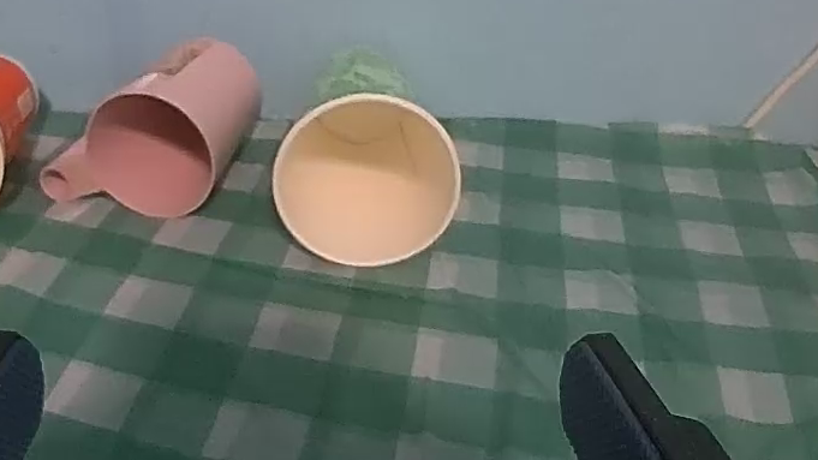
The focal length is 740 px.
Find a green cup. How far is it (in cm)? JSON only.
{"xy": [368, 178], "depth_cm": 39.0}
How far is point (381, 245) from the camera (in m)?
0.358
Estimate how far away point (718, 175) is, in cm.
41.0
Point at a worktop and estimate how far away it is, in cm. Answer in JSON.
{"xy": [333, 401], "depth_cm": 27.8}
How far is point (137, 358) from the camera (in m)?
0.299
